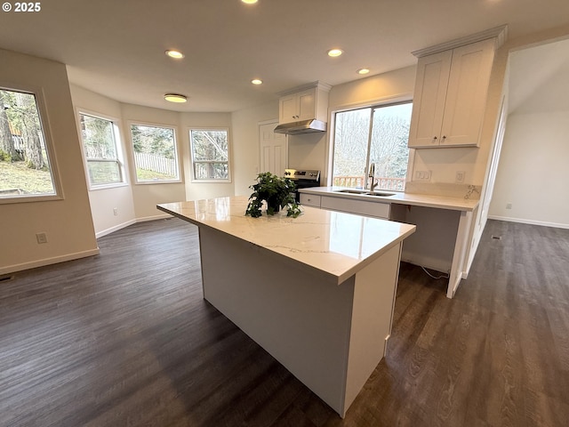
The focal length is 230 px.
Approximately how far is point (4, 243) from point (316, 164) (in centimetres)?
410

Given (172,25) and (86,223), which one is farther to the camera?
(86,223)

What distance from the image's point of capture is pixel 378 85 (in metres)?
3.00

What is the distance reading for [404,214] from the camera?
2.89 metres

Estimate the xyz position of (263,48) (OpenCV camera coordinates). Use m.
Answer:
(-0.21, -1.67, 2.33)

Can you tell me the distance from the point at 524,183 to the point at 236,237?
6629mm

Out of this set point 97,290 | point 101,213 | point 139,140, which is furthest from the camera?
point 139,140

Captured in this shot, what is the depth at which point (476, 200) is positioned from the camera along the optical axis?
2.30 meters

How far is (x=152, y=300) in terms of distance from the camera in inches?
85.3

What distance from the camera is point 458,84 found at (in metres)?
2.22

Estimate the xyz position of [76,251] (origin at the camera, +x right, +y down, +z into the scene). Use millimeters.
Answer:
(-2804, 508, 3094)

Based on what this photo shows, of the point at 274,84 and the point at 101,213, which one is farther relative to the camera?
the point at 101,213

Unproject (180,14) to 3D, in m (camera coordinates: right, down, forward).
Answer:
(-0.81, -1.56, 1.80)

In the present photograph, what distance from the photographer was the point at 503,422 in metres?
1.15

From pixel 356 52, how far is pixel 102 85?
3.68 metres

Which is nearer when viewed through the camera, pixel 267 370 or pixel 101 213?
pixel 267 370

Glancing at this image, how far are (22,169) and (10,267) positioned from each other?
45.3 inches

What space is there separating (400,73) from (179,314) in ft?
11.6

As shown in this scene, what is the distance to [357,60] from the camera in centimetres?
256

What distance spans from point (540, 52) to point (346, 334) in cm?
351

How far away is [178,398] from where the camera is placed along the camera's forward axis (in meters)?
1.27

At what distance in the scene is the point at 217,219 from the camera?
60.6 inches

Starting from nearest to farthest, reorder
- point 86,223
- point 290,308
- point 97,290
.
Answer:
point 290,308 < point 97,290 < point 86,223
